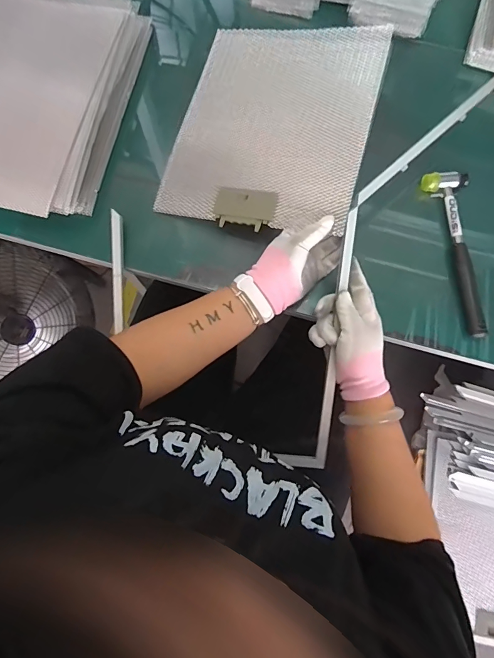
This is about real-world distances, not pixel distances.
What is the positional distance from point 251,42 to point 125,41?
185 millimetres

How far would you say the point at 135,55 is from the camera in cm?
59.2

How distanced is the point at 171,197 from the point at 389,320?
81.7cm

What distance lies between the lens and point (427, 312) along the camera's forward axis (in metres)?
1.07

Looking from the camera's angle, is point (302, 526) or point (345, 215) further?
point (345, 215)

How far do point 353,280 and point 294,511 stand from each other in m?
0.28

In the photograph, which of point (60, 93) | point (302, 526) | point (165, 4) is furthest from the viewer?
point (165, 4)

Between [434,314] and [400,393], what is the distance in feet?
0.89

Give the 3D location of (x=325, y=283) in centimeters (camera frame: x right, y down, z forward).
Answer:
(11.3, -6.6, 55.9)

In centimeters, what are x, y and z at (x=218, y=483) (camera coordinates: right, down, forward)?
(-2.4, 13.1, 32.9)

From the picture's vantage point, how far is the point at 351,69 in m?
0.55

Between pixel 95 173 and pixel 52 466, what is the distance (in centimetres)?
43.9

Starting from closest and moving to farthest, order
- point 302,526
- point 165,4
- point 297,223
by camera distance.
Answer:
point 302,526
point 297,223
point 165,4

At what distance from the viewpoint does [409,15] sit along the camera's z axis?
56.5cm

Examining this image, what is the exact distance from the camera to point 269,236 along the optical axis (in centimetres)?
51.0

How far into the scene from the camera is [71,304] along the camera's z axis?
1085 mm

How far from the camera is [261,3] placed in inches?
24.50

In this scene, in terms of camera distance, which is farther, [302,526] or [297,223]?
[297,223]

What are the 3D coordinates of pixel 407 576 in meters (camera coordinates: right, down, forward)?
(0.136, 0.211, 0.329)

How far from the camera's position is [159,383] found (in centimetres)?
45.1

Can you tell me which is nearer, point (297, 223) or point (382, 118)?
point (297, 223)

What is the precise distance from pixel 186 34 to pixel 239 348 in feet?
2.71

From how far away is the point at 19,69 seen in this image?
0.58 meters
